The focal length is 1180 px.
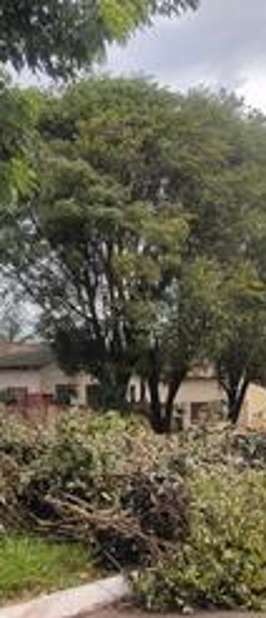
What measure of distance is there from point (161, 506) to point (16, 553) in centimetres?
119

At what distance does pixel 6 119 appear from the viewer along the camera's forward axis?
26.3 ft

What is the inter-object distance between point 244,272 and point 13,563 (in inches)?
864

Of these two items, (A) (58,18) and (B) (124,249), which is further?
(B) (124,249)

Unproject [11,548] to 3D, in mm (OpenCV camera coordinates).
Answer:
(-947, 1857, 9014)

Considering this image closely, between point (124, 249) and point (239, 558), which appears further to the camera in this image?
point (124, 249)

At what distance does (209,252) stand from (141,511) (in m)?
21.4

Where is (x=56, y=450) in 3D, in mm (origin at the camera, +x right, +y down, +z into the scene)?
(-661, 1222, 10087)

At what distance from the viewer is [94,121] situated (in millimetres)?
28952

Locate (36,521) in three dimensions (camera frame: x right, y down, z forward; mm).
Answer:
(-818, 1789, 9835)

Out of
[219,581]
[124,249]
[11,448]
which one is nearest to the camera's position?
[219,581]

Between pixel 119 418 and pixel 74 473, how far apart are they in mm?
1646

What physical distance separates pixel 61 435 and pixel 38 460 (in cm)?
39

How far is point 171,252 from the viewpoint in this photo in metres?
28.9

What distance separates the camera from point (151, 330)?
29759 mm

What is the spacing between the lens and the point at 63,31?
8.45 meters

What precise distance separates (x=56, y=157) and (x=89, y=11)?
66.3 feet

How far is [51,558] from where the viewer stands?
896cm

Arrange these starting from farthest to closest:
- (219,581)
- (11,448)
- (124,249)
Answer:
1. (124,249)
2. (11,448)
3. (219,581)

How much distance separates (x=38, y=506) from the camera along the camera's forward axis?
1004 centimetres

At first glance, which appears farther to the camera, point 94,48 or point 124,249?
point 124,249

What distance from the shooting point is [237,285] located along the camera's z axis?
29.7 metres

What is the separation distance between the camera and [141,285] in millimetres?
29758
